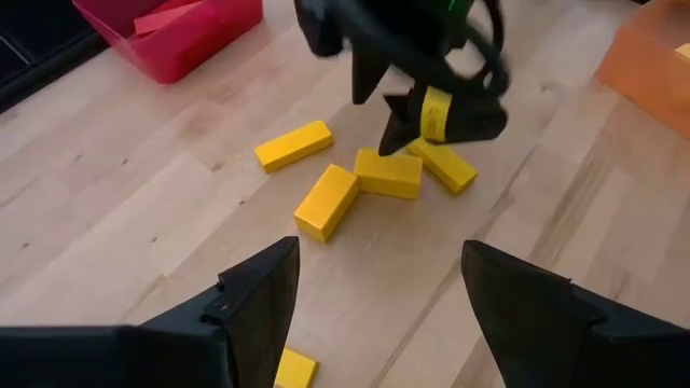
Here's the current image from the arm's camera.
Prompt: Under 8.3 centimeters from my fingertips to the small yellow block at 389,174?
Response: No.

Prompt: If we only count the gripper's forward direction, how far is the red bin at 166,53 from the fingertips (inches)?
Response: Around 12.2 inches.

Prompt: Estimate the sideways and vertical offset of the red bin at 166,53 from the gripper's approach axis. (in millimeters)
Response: Left: 209 millimeters / up: 75 millimeters.

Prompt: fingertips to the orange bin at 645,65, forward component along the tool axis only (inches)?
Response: Around 11.2 inches.

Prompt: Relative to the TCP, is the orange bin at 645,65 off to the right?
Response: Yes.

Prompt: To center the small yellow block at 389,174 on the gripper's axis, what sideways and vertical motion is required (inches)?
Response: Right: 1.0 inches / down: 1.2 inches.

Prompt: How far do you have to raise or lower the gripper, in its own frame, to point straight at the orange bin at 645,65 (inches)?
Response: Up: 2.5 inches.

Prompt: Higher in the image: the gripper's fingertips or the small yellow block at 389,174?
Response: The small yellow block at 389,174.

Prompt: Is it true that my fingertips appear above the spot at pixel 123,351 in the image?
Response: Yes.

